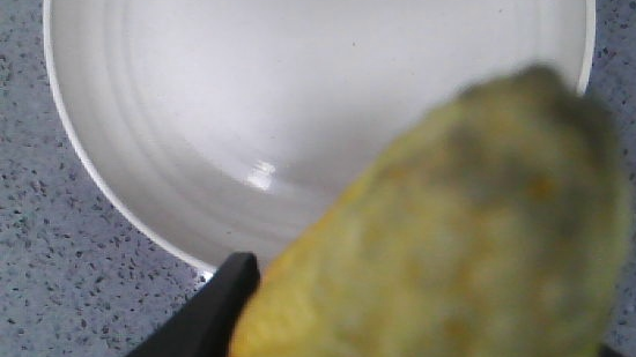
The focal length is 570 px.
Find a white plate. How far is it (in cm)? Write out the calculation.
Position in the image: (289, 42)
Endpoints: (49, 80), (588, 80)
Apparent size = 588 - 49 = 539 px
Real size ~ 19.0 cm
Distance = focal length * real size / apparent size = 570 * 19.0 / 539 = 20.1 cm
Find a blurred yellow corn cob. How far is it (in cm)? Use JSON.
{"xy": [439, 283], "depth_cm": 7.3}
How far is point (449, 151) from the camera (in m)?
0.07
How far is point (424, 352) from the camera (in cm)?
7.0
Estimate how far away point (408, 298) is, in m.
0.07
